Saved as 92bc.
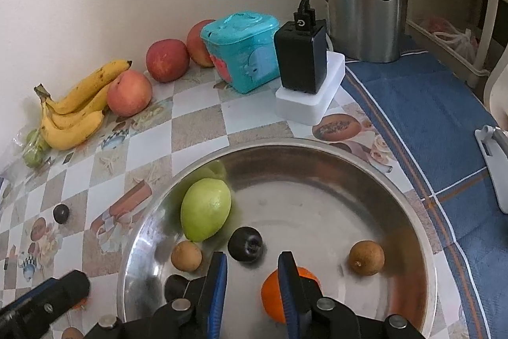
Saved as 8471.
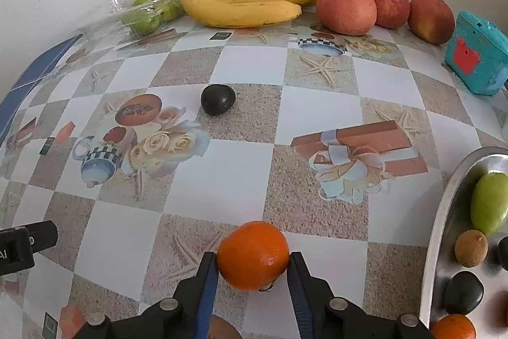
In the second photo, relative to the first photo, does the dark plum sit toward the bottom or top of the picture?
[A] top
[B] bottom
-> A
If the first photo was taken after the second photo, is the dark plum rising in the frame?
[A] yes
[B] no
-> B
